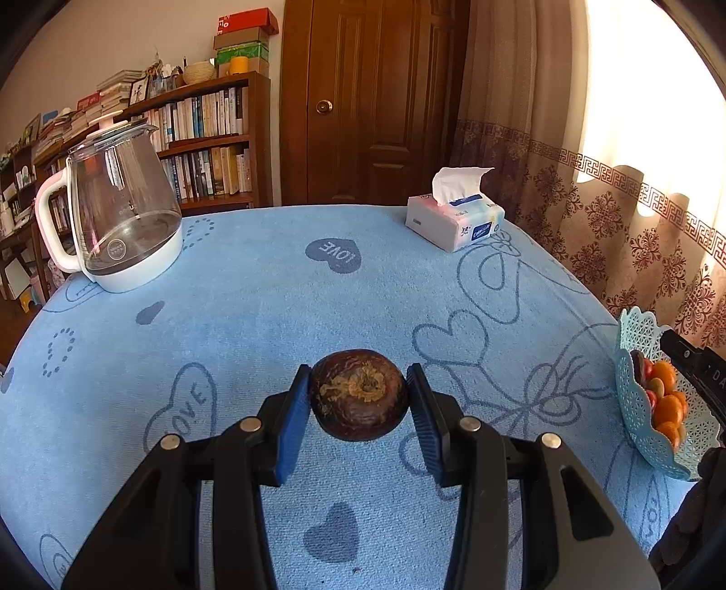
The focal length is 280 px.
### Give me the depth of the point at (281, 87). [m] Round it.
0.94 metres from the camera.

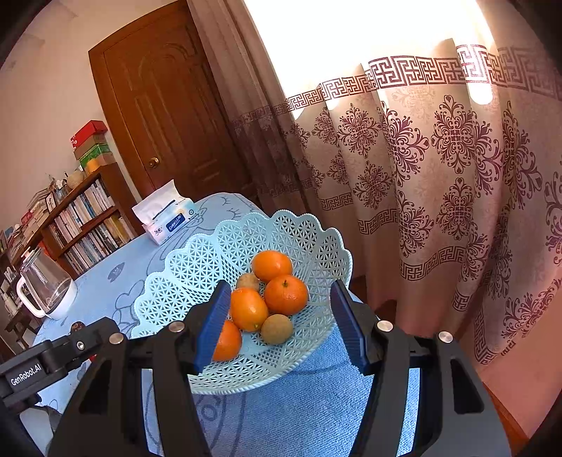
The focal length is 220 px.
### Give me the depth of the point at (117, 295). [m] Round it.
0.32 metres from the camera.

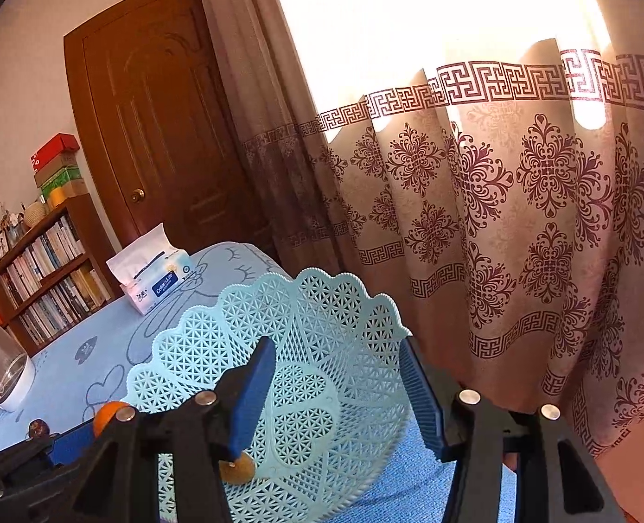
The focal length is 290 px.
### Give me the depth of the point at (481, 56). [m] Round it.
0.22 metres from the camera.

